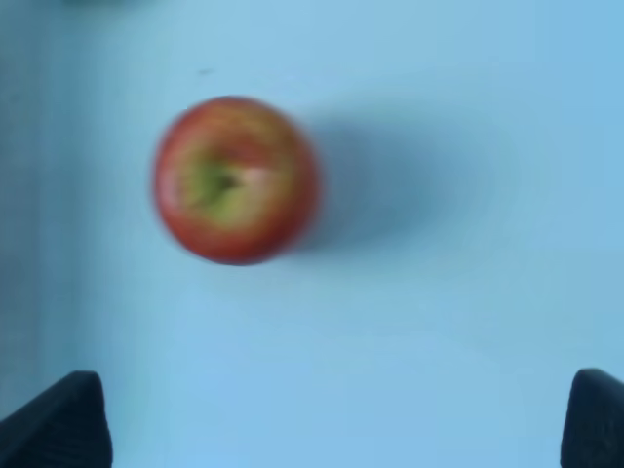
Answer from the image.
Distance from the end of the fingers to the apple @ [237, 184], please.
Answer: 164 mm
